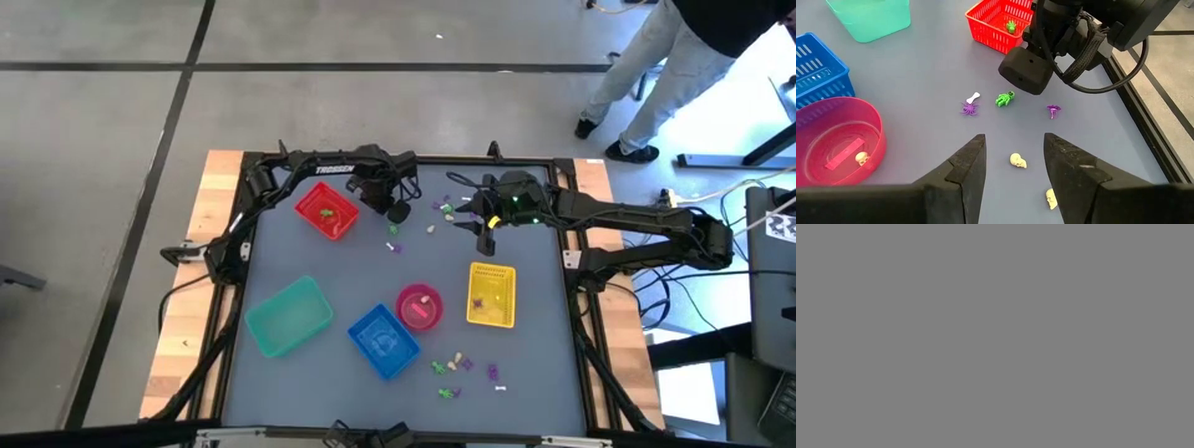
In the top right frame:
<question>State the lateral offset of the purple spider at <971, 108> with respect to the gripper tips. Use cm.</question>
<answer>4.7 cm to the left</answer>
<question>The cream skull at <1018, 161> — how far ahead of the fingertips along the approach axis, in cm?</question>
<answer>13.8 cm</answer>
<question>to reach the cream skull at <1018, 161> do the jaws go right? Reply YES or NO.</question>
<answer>YES</answer>
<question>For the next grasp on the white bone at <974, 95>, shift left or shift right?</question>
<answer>Left</answer>
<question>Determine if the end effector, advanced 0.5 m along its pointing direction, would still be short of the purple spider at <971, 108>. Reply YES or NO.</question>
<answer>NO</answer>
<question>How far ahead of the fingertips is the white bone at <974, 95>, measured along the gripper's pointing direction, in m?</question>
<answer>0.228 m</answer>
